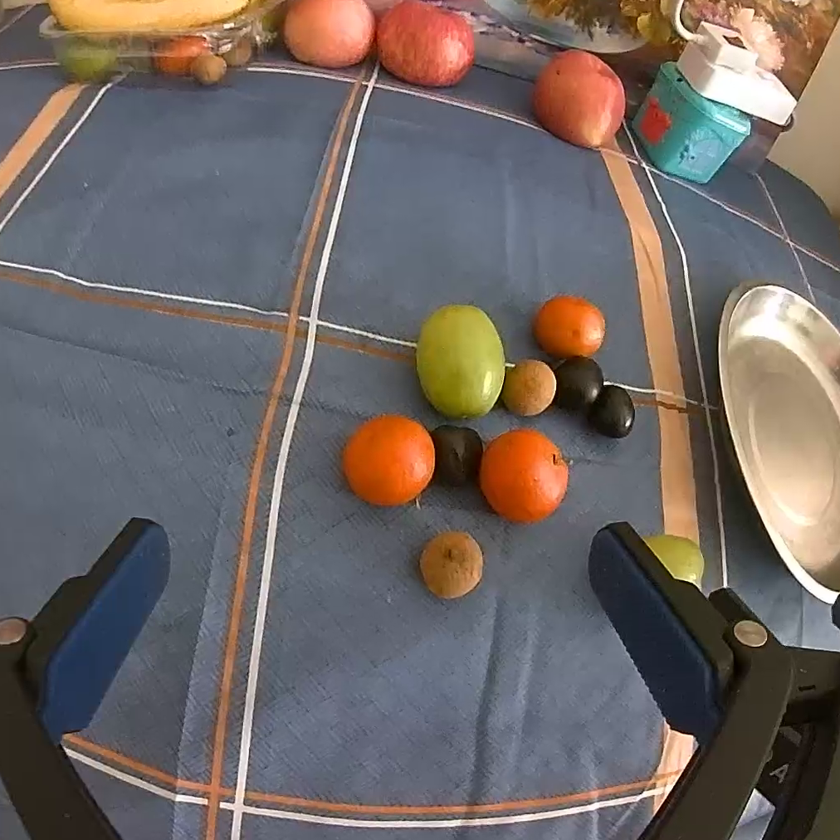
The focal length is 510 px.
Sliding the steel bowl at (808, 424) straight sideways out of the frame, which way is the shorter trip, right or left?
right

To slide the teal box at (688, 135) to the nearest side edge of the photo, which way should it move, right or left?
right

